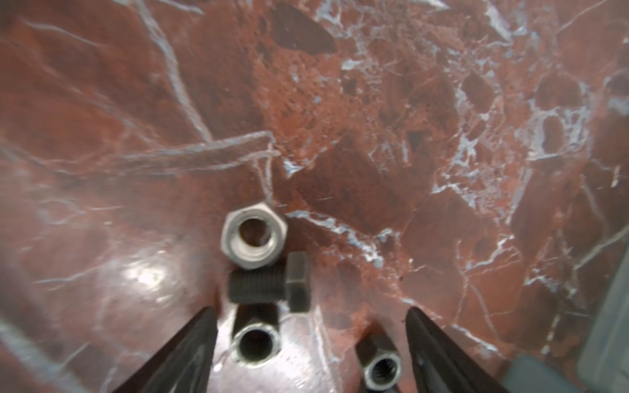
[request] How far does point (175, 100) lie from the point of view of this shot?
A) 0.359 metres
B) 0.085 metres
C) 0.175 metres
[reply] B
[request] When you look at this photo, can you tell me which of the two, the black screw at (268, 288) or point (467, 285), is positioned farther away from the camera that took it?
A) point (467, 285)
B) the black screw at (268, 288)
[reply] A
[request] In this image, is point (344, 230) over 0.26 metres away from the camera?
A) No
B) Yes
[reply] A
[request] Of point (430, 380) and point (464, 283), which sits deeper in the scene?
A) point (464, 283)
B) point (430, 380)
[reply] A
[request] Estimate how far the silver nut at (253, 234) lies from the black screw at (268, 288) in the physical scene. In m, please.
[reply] 0.022 metres
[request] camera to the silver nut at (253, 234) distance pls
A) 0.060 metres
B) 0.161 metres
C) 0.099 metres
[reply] C
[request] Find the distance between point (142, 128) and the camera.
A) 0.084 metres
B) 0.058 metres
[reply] A
